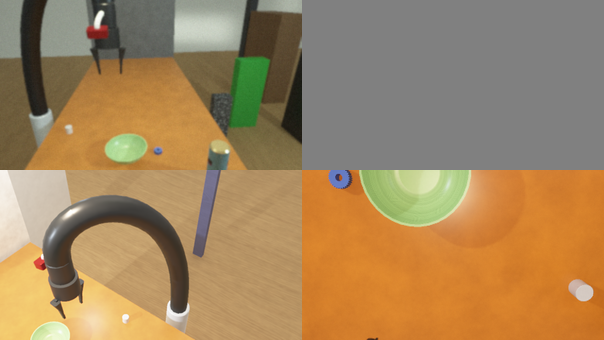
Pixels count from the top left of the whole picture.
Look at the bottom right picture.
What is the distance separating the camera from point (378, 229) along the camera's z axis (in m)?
0.401

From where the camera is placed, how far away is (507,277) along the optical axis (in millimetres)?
411

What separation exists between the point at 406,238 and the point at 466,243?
0.087 metres

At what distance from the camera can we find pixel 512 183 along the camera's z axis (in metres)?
0.383

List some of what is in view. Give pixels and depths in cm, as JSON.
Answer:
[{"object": "gear", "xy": [336, 175], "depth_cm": 37.6}, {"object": "cylinder", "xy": [581, 290], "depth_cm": 38.3}, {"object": "bowl", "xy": [415, 174], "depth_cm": 38.0}]

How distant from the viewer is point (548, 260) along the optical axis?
404mm

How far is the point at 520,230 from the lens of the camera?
1.300 ft

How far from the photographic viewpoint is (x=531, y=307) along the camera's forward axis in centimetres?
42.0

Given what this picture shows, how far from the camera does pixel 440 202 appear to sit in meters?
0.377

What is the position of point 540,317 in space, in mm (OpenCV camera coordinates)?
(136, 98, 424)

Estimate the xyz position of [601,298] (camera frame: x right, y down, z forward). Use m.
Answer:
(0.226, 0.067, 0.415)

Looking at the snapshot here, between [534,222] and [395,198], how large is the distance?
19.7 cm

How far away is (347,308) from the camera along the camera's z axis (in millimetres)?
428
